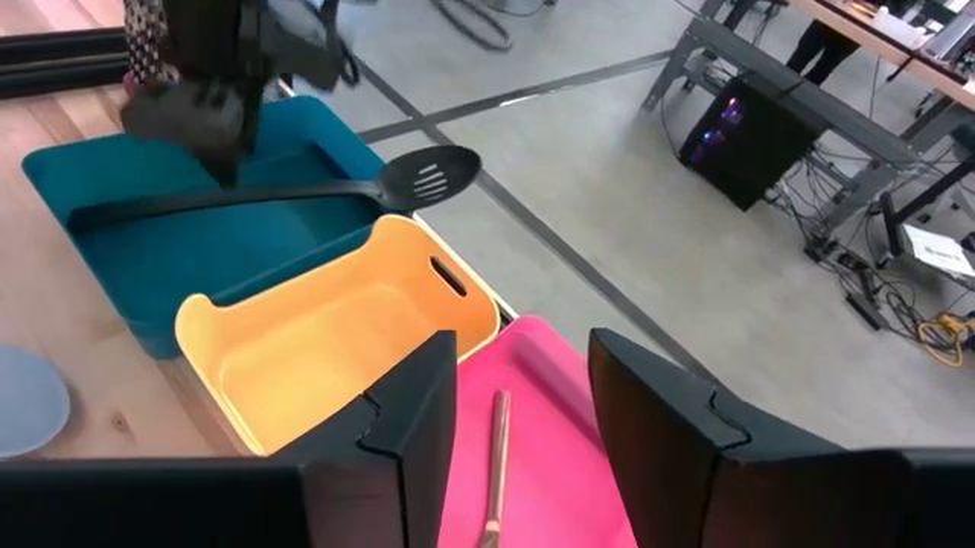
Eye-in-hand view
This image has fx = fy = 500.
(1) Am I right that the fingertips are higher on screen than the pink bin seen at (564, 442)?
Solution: Yes.
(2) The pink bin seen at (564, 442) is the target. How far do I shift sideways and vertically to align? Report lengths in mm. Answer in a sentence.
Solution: Lining up the fingers on the pink bin seen at (564, 442) means moving them 57 millimeters to the right and 232 millimeters down.
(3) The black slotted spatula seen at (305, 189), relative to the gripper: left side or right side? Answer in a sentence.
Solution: From the hand's current position, the black slotted spatula seen at (305, 189) is to the left.
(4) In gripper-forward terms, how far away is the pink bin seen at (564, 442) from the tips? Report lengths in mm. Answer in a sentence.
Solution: For the fingertips to be even with the pink bin seen at (564, 442), the arm must advance 250 millimeters.
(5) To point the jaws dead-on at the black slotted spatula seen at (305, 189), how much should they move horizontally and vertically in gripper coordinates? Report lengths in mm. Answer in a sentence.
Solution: The sideways and vertical offset from the gripper's axis to the black slotted spatula seen at (305, 189) is 167 millimeters to the left and 30 millimeters down.
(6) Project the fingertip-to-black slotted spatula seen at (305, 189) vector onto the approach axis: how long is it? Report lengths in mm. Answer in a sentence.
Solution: The approach depth from the fingertips to the black slotted spatula seen at (305, 189) is about 329 millimeters.
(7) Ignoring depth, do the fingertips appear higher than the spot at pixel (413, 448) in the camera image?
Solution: Yes.
